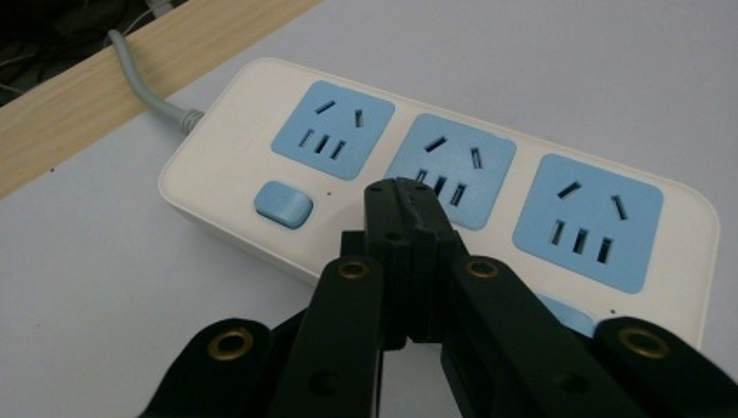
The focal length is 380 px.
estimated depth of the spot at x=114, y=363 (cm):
13.4
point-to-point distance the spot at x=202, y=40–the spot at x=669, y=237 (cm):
25.7
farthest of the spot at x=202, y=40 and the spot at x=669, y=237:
spot at x=202, y=40
